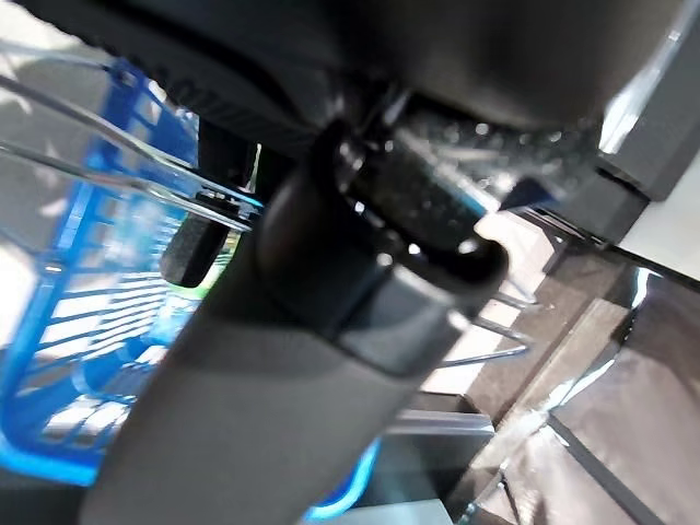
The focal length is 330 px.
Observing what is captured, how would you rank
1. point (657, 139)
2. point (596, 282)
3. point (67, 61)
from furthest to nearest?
point (596, 282) → point (657, 139) → point (67, 61)

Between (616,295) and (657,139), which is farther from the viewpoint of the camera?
(616,295)

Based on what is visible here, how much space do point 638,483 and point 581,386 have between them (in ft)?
0.830

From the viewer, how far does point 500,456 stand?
100.2cm

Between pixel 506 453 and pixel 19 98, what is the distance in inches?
52.38

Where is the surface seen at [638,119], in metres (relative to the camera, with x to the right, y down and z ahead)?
(0.472, -0.259, 0.533)

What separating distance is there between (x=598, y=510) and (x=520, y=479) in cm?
20.0

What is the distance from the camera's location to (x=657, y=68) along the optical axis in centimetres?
50.0

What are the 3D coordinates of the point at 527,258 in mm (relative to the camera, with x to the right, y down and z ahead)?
(460, -47, 858)

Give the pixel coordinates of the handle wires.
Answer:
(130, 181)

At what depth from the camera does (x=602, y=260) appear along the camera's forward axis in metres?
0.807

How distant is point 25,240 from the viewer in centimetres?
47.9

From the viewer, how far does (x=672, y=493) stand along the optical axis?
71.6cm

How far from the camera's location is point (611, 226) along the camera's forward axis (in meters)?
0.685

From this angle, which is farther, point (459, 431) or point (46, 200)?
point (459, 431)

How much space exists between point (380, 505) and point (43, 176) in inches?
40.13

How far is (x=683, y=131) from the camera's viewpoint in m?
0.585

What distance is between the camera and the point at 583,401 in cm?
91.8
